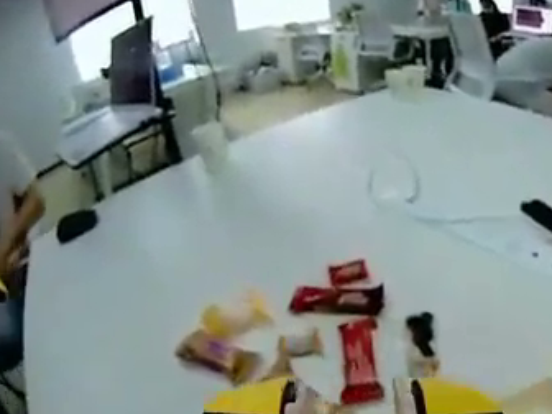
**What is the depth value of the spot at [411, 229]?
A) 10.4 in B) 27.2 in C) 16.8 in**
C)

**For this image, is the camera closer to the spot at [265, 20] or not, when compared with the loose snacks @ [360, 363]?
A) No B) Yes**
A)

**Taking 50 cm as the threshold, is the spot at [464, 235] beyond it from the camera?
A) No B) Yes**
A)

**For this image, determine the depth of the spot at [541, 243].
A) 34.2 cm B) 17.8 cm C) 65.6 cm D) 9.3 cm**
A)

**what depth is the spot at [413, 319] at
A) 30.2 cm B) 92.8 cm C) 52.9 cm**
A)

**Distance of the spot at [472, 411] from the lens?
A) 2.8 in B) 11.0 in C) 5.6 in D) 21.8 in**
A)

